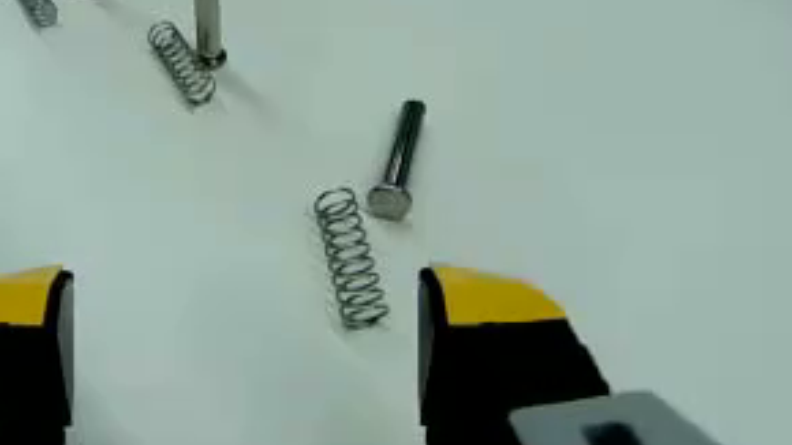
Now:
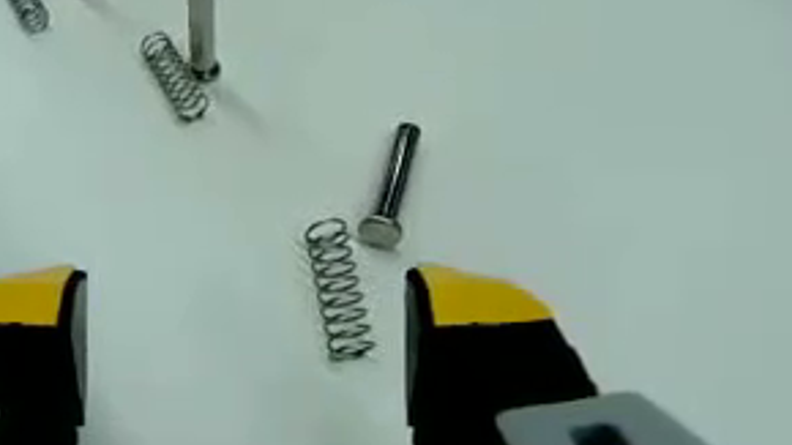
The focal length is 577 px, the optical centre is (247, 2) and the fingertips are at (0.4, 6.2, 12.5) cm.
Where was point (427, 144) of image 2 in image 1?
[432, 122]
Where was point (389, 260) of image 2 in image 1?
[399, 233]
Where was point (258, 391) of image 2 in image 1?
[263, 376]
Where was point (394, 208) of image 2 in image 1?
[402, 178]
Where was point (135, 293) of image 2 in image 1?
[137, 278]
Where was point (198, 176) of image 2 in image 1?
[203, 158]
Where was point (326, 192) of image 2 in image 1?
[333, 169]
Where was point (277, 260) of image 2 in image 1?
[284, 233]
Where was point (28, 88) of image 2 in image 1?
[35, 81]
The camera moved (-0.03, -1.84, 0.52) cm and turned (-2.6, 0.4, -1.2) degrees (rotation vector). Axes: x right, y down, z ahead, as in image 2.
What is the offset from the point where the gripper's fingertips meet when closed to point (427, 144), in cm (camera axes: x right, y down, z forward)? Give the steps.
Same point in image 1: (432, 122)
Lens distortion: small
With the camera's turn undone = (432, 122) rotated by (2.6, -0.4, 1.2) degrees = (424, 98)
Parallax in y = 98 - 144 = -46 px
Pixels from centre = 98 - 2 = 96 px
Depth = (focal length * move down - pixels from centre * move ahead) / parallax = (577 * (-1.84) - 96 * 0.52) / (-46) = (-1061.68 - 49.92) / (-46) = -1111.6 / (-46) = 24.2 cm
Right of the camera ~ 7.9 cm
Down from the camera ~ 6.3 cm
Offset = (right, down, depth) - fingertips = (7.9, 6.3, 24.2) - (0.4, 6.2, 12.5) = (7.5, 0.1, 11.7) cm
Is that point where the fingertips would close? no
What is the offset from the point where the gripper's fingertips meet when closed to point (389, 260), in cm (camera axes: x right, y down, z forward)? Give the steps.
Same point in image 1: (399, 233)
Lens distortion: too large to triangulate
Estimated depth ~ 19.5 cm
Right of the camera ~ 5.2 cm
Down from the camera ~ 9.6 cm
Offset = (right, down, depth) - fingertips = (5.2, 9.6, 19.5) - (0.4, 6.2, 12.5) = (4.8, 3.4, 7.0) cm
Is that point where the fingertips would close? no
